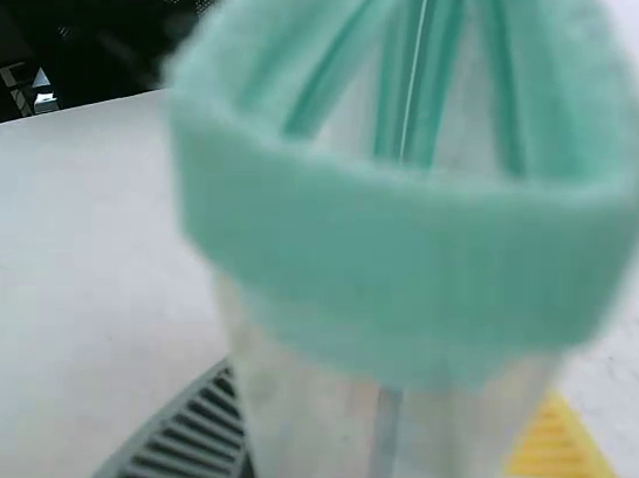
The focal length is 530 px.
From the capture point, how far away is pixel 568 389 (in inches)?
8.79

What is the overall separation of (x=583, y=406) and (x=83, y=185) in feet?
1.055

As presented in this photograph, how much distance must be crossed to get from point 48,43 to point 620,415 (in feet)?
1.963

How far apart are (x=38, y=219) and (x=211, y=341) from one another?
155 millimetres

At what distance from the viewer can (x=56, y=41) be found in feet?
1.826

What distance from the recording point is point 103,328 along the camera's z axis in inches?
10.93

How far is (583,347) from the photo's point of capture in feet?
0.672

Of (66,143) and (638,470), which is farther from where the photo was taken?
(66,143)

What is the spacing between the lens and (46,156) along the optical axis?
0.383 meters

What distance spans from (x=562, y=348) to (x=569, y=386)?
3.5 centimetres

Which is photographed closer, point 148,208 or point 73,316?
point 73,316

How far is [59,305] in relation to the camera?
290 millimetres

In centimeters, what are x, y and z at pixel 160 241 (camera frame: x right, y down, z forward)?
(-9.5, 0.1, 32.0)

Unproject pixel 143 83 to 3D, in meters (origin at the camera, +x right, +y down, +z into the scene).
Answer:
(-0.200, -0.177, 0.606)

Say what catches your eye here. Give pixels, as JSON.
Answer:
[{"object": "pouch", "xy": [413, 242]}]

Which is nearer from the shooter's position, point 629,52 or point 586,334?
point 586,334

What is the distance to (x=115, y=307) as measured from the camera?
28.7 centimetres

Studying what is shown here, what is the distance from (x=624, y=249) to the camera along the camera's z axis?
0.790 feet
